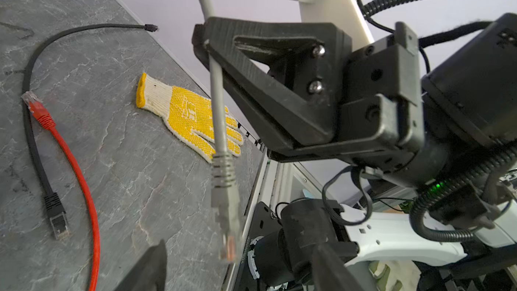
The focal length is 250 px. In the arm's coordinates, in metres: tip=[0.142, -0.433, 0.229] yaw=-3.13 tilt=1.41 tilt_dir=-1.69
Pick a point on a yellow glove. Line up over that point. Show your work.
Yellow glove: pixel (194, 115)
Where the gripper would land: below the picture
Gap right in the picture ≈ 0.062 m
Gap up in the picture ≈ 0.325 m
Picture right, in the arm's axes = (cos(yaw), sin(yaw)) = (cos(-3.13), sin(-3.13)) = (-1.000, -0.012)
Picture up, in the arm's axes = (-sin(yaw), cos(yaw)) = (0.012, -1.000)
Move = gap right · picture right + gap up · picture up = 0.062 · (-1.000, -0.012) + 0.325 · (0.012, -1.000) = (-0.058, -0.326) m
Goal = tip + move = (0.142, -0.433) + (-0.058, -0.326) = (0.084, -0.759) m
Length of the move = √((-0.058)² + (-0.326)²) = 0.331 m
Already lined up (within 0.02 m)? 0.331 ≥ 0.02, so no
